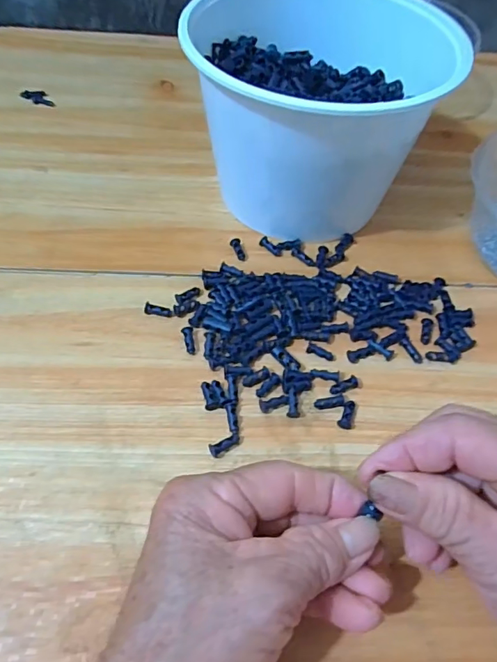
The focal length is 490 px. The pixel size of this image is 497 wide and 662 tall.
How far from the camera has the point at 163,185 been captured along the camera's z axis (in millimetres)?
365

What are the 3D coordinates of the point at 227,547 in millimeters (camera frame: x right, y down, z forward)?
(-7, 77, 174)

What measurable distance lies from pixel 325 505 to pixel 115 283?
0.191 m

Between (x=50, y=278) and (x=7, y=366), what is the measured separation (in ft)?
0.214

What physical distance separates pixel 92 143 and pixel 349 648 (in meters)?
0.378

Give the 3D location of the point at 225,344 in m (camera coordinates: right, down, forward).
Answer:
(-0.014, 0.008, 0.289)

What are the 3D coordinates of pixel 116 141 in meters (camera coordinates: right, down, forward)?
(-0.106, -0.153, 0.395)

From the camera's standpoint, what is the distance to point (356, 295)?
12.48 inches

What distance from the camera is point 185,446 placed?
25.8 cm

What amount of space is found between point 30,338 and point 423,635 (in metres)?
0.254

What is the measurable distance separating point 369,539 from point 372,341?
13.2cm

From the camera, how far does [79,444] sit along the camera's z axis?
0.256 m

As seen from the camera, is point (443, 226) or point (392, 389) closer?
point (392, 389)

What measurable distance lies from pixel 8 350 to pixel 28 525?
4.01 inches

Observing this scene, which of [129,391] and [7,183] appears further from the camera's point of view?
[7,183]

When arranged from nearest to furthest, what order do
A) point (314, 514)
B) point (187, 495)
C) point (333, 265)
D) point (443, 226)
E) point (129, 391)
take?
point (187, 495), point (314, 514), point (129, 391), point (333, 265), point (443, 226)

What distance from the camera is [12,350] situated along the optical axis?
0.284 meters

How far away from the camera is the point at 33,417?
0.264 metres

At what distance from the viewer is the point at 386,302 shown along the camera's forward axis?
1.032 feet

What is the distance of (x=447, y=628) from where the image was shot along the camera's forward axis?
0.218 m

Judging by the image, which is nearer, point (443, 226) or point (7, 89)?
point (443, 226)

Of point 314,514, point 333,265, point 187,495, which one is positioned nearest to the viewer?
point 187,495

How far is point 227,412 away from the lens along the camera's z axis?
0.265m
